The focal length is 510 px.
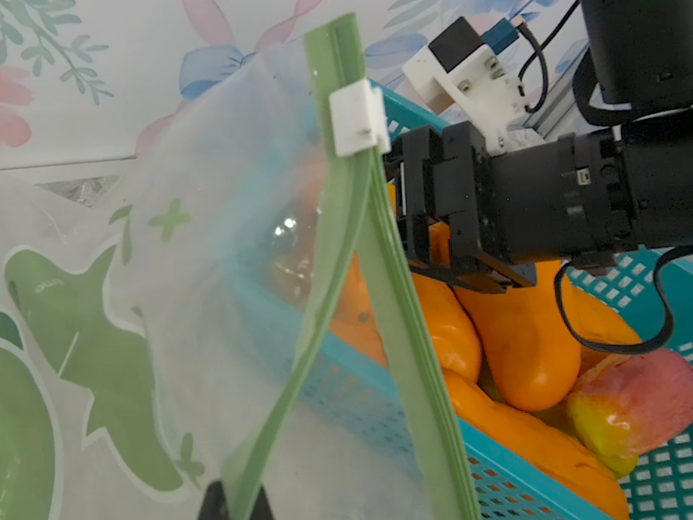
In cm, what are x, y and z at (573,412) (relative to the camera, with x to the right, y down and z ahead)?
(13.4, 8.6, 36.1)

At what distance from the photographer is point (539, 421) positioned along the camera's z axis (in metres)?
0.352

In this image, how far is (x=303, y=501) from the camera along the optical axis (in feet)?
1.063

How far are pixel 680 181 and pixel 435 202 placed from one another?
9.4cm

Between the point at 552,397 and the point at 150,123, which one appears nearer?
the point at 552,397

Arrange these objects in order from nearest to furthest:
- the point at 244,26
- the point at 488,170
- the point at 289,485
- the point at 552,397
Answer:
1. the point at 488,170
2. the point at 289,485
3. the point at 552,397
4. the point at 244,26

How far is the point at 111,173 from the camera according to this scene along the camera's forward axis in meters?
0.400

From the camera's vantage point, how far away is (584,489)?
335mm

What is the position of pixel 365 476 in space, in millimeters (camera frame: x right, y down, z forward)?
(8, 130, 353)

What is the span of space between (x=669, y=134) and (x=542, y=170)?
1.87 inches

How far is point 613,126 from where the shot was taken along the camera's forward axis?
0.828 feet

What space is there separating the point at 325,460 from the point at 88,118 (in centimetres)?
30.6

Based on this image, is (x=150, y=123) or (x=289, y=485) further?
(x=150, y=123)

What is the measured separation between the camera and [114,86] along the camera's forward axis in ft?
1.236

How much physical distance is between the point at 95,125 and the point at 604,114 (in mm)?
357

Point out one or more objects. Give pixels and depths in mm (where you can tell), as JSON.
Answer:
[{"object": "white slider", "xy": [355, 118]}, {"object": "red-pink mango", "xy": [639, 402], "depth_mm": 362}, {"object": "green zipper", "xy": [340, 236]}]

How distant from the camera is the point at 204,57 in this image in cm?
40.9

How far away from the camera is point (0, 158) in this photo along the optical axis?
36.0 cm
